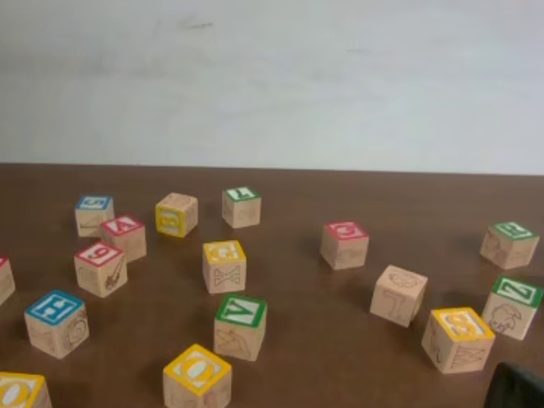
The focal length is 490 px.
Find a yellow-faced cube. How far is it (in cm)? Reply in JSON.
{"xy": [460, 336], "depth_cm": 32.1}
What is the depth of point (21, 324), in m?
0.373
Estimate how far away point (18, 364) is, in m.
0.337
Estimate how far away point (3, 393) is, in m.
0.272
